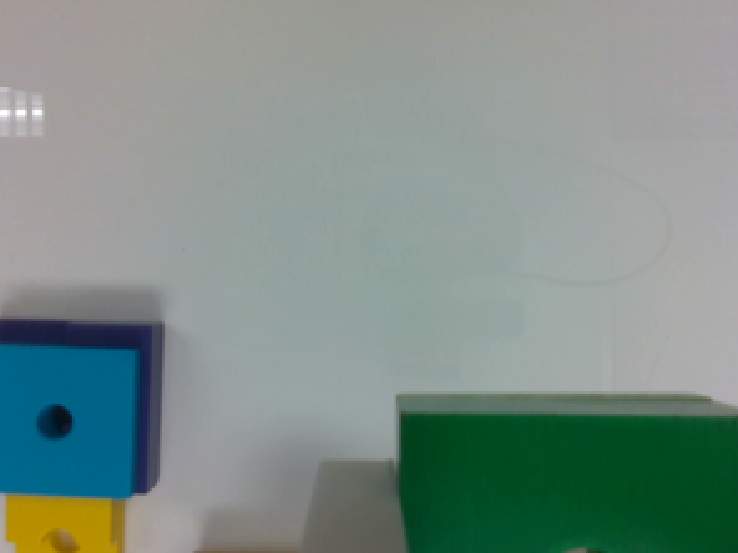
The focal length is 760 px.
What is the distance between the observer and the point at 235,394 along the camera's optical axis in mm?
371

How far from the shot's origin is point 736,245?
0.37 metres

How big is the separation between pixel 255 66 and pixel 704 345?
0.831 ft

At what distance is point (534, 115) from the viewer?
0.37 meters

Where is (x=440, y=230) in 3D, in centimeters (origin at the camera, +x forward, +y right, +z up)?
(36.8, 3.4, 2.2)

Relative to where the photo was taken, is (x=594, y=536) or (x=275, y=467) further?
(x=275, y=467)

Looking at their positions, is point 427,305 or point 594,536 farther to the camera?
point 427,305

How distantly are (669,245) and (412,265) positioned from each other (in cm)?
12.3

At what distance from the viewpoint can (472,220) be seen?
36.8 cm

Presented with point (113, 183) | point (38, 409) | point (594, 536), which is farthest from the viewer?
point (113, 183)

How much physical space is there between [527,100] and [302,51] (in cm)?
11.0

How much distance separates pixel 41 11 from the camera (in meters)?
0.37

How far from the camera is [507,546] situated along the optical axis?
10.5cm

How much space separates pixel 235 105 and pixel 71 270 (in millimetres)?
112

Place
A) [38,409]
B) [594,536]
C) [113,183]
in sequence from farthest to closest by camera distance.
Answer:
[113,183], [38,409], [594,536]

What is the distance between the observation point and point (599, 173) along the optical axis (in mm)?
367

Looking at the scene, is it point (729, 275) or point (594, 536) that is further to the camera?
point (729, 275)

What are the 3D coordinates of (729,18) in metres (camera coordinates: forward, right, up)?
(0.365, 0.171, 0.123)

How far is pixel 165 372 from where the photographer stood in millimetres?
372

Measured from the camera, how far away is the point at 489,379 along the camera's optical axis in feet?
1.21

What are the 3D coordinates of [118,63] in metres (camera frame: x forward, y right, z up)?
(0.371, -0.120, 0.102)

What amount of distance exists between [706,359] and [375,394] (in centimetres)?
16.0
